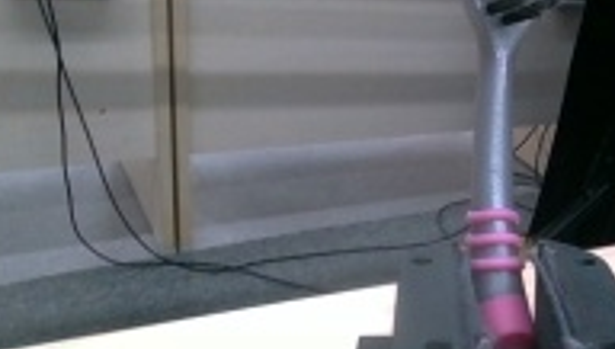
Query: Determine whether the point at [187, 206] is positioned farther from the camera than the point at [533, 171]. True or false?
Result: False.
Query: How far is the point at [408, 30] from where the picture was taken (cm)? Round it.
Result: About 158 cm.
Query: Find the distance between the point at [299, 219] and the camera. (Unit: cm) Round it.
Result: About 182 cm.
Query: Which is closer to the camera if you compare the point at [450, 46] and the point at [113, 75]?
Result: The point at [113, 75].
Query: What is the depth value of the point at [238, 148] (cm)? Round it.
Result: About 158 cm.
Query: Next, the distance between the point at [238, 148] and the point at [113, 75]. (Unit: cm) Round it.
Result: About 30 cm.
